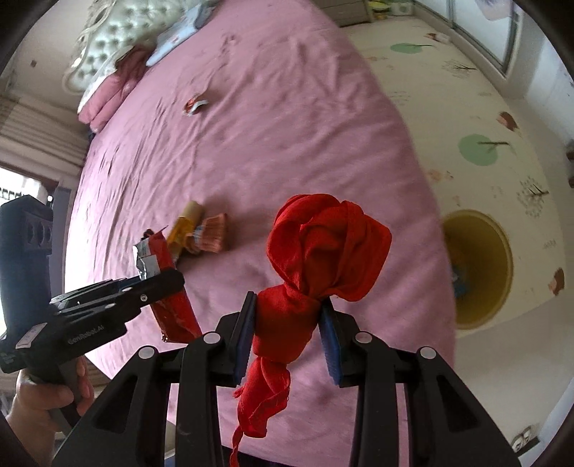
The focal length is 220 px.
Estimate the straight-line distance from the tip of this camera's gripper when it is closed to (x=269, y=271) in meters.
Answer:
0.165

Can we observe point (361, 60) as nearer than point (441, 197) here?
Yes

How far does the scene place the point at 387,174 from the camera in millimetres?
256

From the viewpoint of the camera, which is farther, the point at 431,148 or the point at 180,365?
the point at 431,148

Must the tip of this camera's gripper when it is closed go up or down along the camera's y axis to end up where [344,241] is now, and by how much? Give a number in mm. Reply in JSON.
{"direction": "up", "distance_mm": 37}

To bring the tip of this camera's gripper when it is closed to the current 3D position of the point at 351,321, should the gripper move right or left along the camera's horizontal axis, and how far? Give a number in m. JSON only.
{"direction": "right", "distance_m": 0.028}

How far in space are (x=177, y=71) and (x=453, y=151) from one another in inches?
45.81

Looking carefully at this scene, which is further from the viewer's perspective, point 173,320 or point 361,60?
point 361,60

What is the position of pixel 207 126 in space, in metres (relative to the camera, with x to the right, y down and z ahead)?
(-0.172, -0.251, 0.413)

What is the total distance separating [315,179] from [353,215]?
0.205 m

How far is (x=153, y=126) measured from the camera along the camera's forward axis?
1.836 feet

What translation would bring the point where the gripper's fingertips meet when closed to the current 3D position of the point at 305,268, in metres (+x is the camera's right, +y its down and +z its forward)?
(0.008, -0.025, -0.032)

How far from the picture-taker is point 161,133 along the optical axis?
1.680ft

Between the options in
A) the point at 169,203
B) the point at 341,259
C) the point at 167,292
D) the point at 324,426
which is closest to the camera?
the point at 341,259

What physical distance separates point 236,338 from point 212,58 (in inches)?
31.86

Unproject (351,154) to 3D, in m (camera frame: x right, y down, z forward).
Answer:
(0.090, -0.120, 0.279)

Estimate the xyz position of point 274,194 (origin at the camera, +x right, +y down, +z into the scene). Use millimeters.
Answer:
(-16, -68, 312)

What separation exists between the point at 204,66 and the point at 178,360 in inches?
31.44

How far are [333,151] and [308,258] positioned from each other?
0.795 ft

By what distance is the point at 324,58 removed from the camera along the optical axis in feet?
1.068

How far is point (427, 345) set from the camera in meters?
0.195

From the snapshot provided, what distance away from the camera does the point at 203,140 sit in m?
0.407

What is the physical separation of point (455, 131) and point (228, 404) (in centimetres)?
114.5

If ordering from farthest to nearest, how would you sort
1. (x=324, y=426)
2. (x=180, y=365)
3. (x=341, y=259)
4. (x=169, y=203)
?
(x=169, y=203) → (x=324, y=426) → (x=341, y=259) → (x=180, y=365)

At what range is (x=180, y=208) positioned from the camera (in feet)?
1.315

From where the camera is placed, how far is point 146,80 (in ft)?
2.772

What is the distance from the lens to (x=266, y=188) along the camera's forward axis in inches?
12.61
